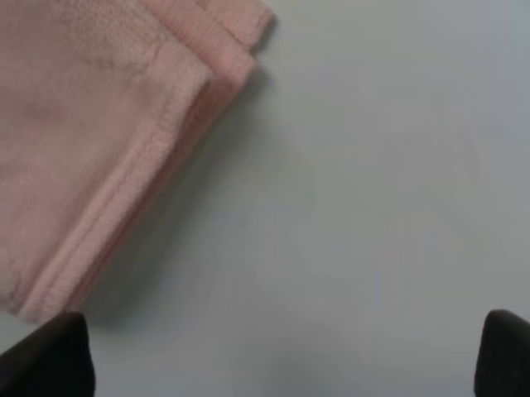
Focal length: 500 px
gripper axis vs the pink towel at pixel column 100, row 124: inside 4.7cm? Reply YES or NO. NO.
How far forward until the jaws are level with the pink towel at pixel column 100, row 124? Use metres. 0.056m.
